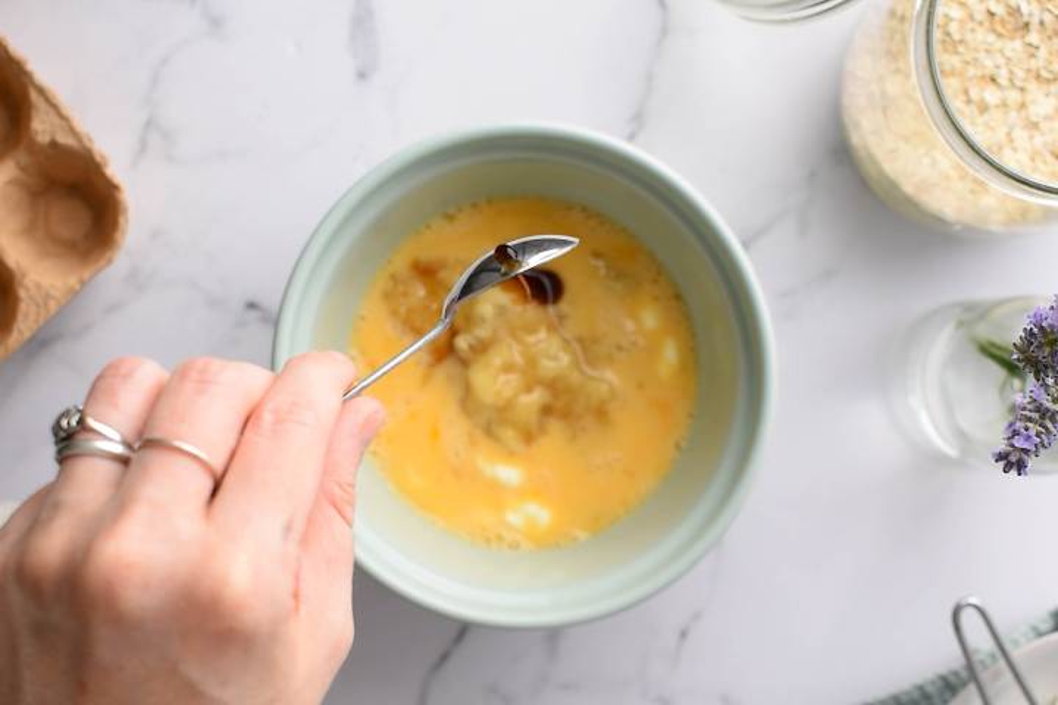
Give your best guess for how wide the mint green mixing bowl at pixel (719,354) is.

0.163 m

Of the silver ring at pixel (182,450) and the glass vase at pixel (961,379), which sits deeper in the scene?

The glass vase

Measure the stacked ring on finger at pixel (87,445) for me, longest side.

0.022 m

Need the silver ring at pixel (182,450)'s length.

0.021 m

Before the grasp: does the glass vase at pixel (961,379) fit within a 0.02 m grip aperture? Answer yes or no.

No

